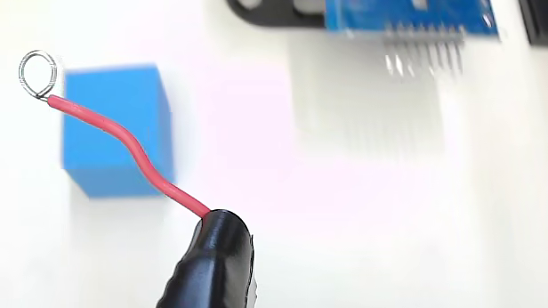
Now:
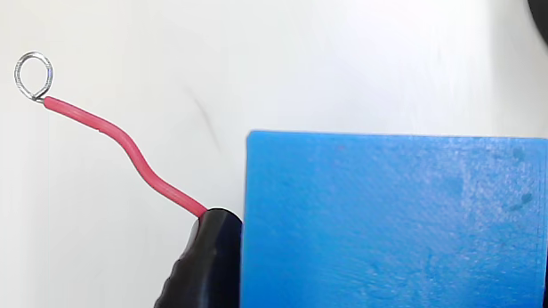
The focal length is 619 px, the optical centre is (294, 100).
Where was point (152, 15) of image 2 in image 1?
[46, 24]
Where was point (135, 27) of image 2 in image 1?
[38, 29]
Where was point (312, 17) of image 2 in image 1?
[113, 18]
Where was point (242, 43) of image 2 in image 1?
[82, 31]
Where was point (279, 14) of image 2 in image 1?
[99, 18]
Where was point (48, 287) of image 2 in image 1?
out of view
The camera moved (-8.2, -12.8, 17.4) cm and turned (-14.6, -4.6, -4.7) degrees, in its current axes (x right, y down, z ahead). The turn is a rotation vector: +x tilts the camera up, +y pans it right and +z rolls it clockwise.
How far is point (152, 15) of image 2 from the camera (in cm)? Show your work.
In image 1: (46, 24)
Lens distortion: too large to triangulate
Estimated depth ≈ 17.8 cm
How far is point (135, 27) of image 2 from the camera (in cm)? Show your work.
In image 1: (38, 29)
Lens distortion: too large to triangulate
Estimated depth ≈ 17.7 cm
